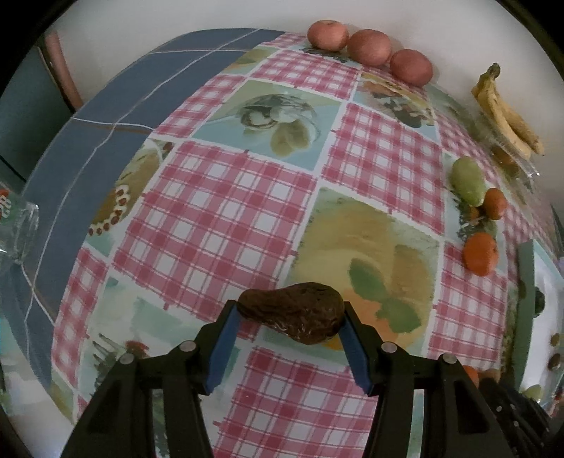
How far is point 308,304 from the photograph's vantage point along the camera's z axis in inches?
4.06

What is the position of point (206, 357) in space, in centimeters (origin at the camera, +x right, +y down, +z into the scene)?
(-2.9, 4.1, 6.9)

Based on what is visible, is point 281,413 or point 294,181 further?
point 294,181

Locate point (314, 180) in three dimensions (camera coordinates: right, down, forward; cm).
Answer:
(2.2, -5.1, 15.9)

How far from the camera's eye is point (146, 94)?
7.57 inches

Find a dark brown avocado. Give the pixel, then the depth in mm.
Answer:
[292, 311], 103 mm

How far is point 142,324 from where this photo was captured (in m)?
0.117

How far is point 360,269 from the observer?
5.54 inches

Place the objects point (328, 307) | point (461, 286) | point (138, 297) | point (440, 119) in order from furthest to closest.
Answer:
point (440, 119) → point (461, 286) → point (138, 297) → point (328, 307)

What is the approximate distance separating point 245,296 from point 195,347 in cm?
4.5

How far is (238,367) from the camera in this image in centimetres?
11.6

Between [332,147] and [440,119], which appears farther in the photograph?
[440,119]

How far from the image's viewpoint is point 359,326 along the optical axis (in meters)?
0.089

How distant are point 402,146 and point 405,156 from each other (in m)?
0.014

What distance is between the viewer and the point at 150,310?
0.395 ft

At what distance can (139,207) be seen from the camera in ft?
0.466

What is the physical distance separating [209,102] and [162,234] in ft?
0.506
